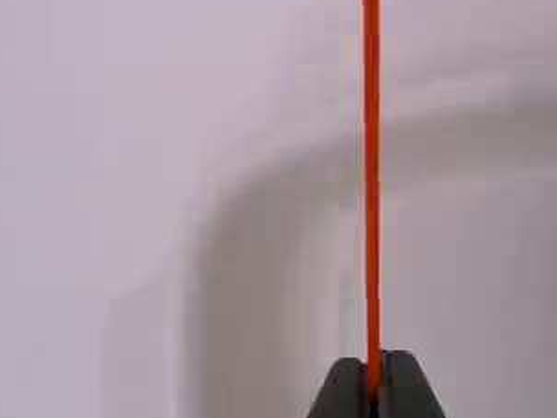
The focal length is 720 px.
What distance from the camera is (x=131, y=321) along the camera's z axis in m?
0.261

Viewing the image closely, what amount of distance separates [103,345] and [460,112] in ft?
0.508

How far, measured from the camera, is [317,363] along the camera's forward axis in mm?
225

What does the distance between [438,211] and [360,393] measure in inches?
5.22

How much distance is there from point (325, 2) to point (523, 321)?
11.6 centimetres

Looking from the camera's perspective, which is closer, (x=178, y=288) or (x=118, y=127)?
(x=178, y=288)

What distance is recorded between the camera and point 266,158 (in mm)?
195

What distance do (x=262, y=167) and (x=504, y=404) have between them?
9.3cm

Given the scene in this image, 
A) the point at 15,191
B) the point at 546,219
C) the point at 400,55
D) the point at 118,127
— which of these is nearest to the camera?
the point at 546,219

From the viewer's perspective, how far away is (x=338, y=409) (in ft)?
0.255

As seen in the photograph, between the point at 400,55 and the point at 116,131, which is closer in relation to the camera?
the point at 400,55

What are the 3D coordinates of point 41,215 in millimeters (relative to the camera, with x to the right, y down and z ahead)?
(-87, 2, 282)

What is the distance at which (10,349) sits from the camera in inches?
11.32

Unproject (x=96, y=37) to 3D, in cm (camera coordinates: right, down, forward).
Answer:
(-6.7, -6.4, 27.3)

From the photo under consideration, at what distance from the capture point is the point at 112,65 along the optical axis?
269 millimetres

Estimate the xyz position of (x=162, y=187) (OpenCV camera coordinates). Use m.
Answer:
(-0.040, -0.008, 0.257)

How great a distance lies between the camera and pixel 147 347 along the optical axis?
0.258 metres

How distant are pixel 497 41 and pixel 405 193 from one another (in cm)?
5.2

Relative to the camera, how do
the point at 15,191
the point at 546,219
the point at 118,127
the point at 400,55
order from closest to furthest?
the point at 546,219 → the point at 400,55 → the point at 118,127 → the point at 15,191

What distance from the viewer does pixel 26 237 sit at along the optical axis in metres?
0.285

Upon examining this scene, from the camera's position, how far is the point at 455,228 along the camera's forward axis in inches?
8.07

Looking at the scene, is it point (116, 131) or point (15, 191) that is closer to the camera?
point (116, 131)

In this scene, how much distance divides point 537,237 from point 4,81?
21.3cm
